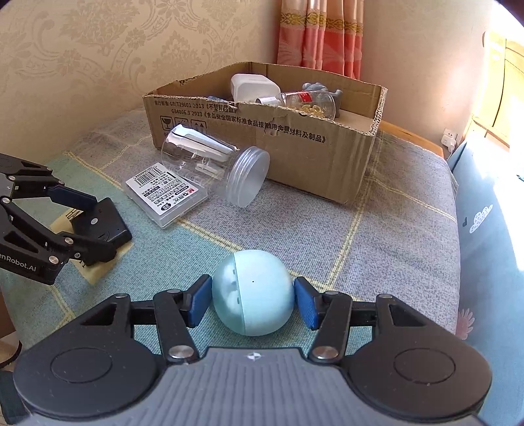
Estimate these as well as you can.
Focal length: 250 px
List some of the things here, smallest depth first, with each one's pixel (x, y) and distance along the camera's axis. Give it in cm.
clear plastic jar: [236, 175], 18.3 cm
cardboard box: [325, 158], 18.7 cm
clear plastic case: [164, 196], 21.4 cm
clear glass bottle: [321, 103], 25.6 cm
white plastic container: [245, 87], 30.1 cm
gray toy figure: [337, 95], 30.3 cm
red curtain: [325, 35], 71.4 cm
white power socket: [448, 139], 96.6 cm

